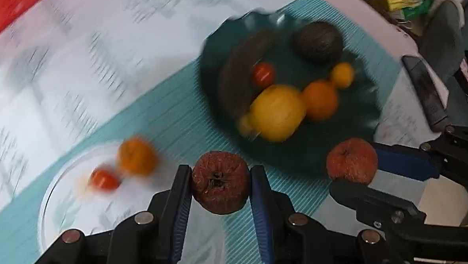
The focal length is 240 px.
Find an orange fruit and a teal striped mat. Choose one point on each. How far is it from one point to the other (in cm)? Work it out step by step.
Orange fruit: at (321, 98), depth ≈ 24.6 cm
Teal striped mat: at (155, 128), depth ≈ 25.9 cm
Difference in the image plane ≈ 18.3 cm
Depth difference = 25.9 − 24.6 = 1.3 cm
Distance = √(difference in the image plane² + depth difference²) = √(18.3² + 1.3²) = 18.3 cm
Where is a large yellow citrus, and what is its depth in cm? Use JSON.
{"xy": [277, 112], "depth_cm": 22.4}
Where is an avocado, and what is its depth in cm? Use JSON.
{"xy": [318, 41], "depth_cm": 27.9}
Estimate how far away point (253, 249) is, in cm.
20.9
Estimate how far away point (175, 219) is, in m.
0.084
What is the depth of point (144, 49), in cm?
30.9
